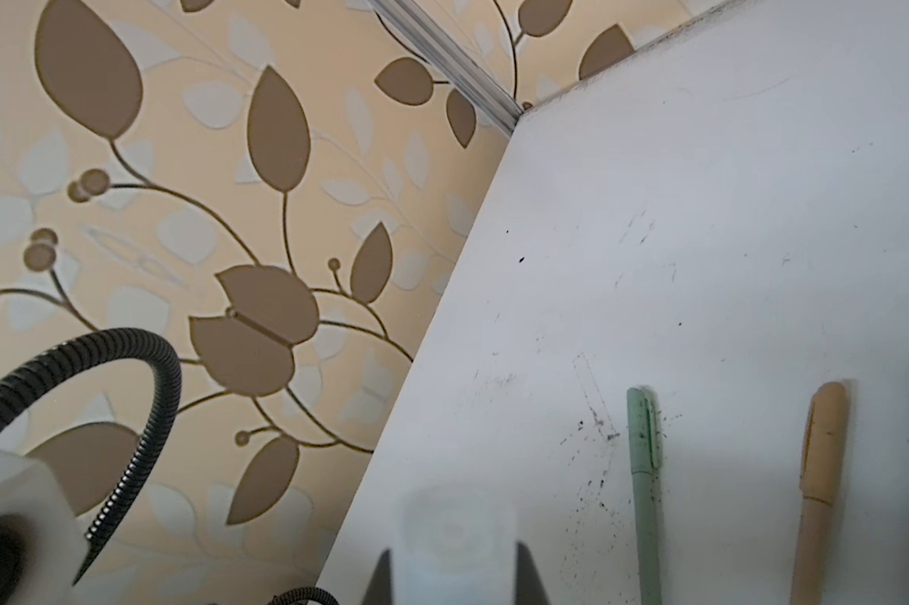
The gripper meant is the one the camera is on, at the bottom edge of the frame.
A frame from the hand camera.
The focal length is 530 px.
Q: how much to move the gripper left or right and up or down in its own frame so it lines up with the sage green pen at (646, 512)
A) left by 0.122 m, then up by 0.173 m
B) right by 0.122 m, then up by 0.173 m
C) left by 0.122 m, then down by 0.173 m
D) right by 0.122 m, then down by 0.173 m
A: D)
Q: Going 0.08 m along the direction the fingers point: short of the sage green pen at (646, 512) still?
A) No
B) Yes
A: B)
